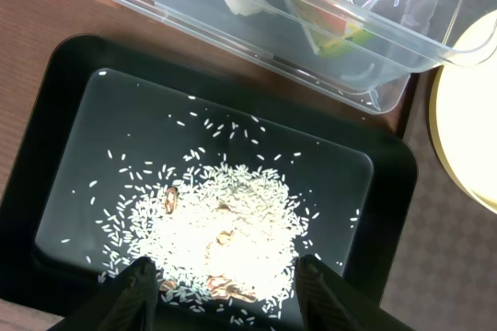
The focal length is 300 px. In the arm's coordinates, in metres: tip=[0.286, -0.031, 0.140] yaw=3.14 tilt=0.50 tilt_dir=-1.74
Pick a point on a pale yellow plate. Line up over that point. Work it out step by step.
Pale yellow plate: pixel (473, 93)
Going straight down, the gripper lands at: (204, 215)
Error right in the image ~ 0.231 m
Error up in the image ~ 0.106 m
Image right, in the arm's axes = (cos(yaw), sin(yaw)) = (cos(3.14), sin(3.14)) = (-1.000, 0.002)
Image up, in the arm's axes = (-sin(yaw), cos(yaw)) = (-0.002, -1.000)
Move = error right * image right + error up * image up = 0.231 * (-1.000, 0.002) + 0.106 * (-0.002, -1.000) = (-0.231, -0.106) m
New position = tip + move = (0.286, -0.031) + (-0.231, -0.106) = (0.055, -0.137) m
Distance to move = sqrt((-0.231)**2 + (-0.106)**2) = 0.254 m
Lined up before the move (within 0.02 m)? 0.254 >= 0.02, so no
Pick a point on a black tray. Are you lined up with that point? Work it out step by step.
Black tray: pixel (113, 100)
Going straight down, the gripper lands at: (204, 215)
Error right in the image ~ -0.074 m
Error up in the image ~ 0.091 m
Image right, in the arm's axes = (cos(yaw), sin(yaw)) = (cos(3.14), sin(3.14)) = (-1.000, 0.002)
Image up, in the arm's axes = (-sin(yaw), cos(yaw)) = (-0.002, -1.000)
Move = error right * image right + error up * image up = -0.074 * (-1.000, 0.002) + 0.091 * (-0.002, -1.000) = (0.074, -0.091) m
New position = tip + move = (0.286, -0.031) + (0.074, -0.091) = (0.360, -0.122) m
Distance to move = sqrt(0.074**2 + (-0.091)**2) = 0.117 m
Lined up (within 0.02 m)? 0.117 >= 0.02, so no
